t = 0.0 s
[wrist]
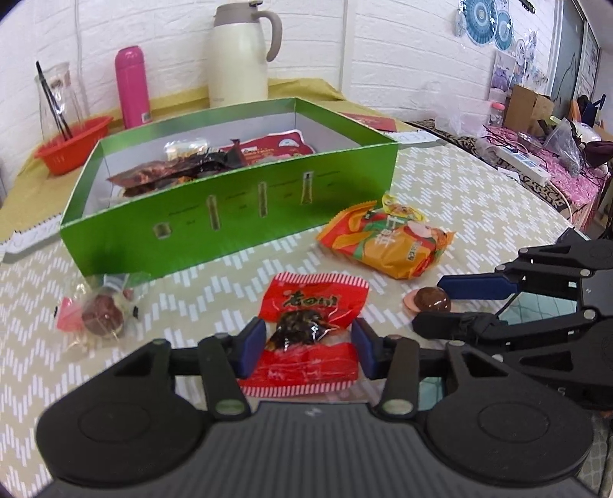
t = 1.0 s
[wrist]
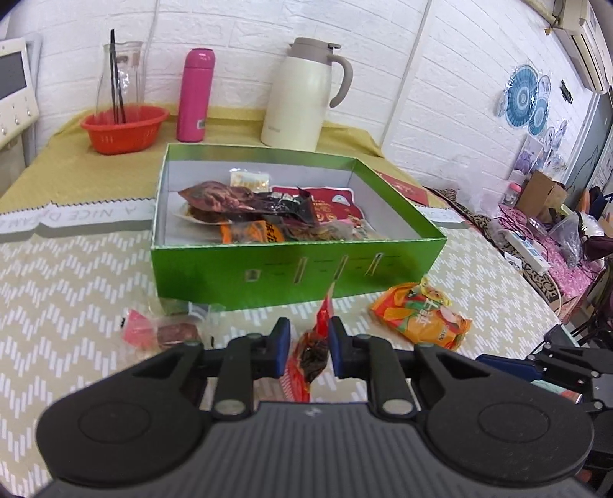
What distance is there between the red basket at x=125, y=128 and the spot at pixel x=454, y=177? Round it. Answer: The estimated distance from the spot at pixel x=454, y=177 to the red basket at x=125, y=128 is 106cm.
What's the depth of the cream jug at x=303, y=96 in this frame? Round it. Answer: The depth of the cream jug at x=303, y=96 is 52cm.
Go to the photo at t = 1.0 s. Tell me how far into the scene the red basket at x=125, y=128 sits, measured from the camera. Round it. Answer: The red basket at x=125, y=128 has a depth from the camera of 36cm.
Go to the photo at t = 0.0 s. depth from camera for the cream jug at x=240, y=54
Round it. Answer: The depth at the cream jug at x=240, y=54 is 44cm.
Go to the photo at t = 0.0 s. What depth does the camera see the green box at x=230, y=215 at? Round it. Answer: From where the picture was taken, the green box at x=230, y=215 is about 19cm away.
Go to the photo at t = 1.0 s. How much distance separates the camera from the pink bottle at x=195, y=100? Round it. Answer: The pink bottle at x=195, y=100 is at a depth of 46cm.
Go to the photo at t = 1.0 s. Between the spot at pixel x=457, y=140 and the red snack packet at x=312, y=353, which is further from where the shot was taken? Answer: Of the red snack packet at x=312, y=353 and the spot at pixel x=457, y=140, the one sitting further away is the spot at pixel x=457, y=140.
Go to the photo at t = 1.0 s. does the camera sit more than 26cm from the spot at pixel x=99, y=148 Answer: yes
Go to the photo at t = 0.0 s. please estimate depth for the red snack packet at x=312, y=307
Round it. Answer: The red snack packet at x=312, y=307 has a depth from the camera of 16cm.
